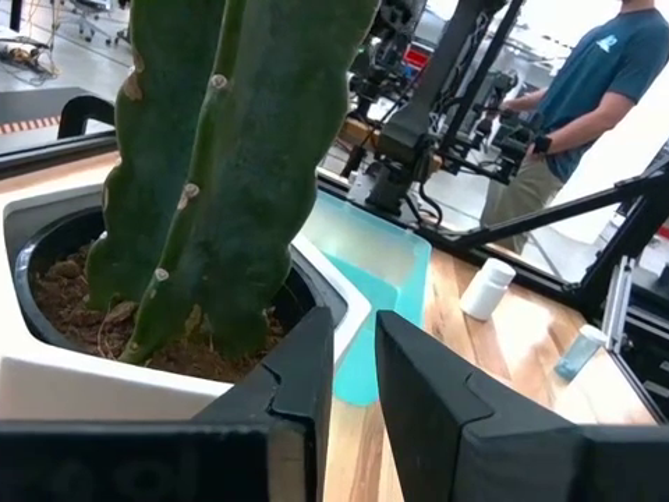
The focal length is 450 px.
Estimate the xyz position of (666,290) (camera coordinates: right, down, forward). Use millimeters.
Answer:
(1578, 189, 2184)

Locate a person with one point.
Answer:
(593,96)

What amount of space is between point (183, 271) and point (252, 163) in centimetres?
4.1

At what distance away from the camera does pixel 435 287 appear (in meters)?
0.627

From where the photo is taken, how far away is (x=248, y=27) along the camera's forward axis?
11.8cm

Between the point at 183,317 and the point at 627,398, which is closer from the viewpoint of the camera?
the point at 183,317

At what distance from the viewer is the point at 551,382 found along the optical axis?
1.671 feet

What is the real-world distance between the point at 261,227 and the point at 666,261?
2.703 metres

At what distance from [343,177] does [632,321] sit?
1.746 feet

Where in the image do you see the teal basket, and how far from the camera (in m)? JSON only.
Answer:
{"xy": [377, 265], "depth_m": 0.615}

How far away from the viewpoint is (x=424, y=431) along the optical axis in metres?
0.071

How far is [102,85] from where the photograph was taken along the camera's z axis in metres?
3.427

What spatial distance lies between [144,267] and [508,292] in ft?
2.162

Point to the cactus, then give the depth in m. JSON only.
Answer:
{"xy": [229, 154], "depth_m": 0.133}

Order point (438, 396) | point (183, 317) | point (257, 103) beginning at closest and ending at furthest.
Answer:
point (438, 396), point (257, 103), point (183, 317)

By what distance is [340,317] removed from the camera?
0.625 feet

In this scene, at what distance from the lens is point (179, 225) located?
0.132 metres

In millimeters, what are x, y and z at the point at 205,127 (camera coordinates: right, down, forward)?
(-35, -34, 122)

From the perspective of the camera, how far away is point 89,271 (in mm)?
156

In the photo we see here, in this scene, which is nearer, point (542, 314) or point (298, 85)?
point (298, 85)
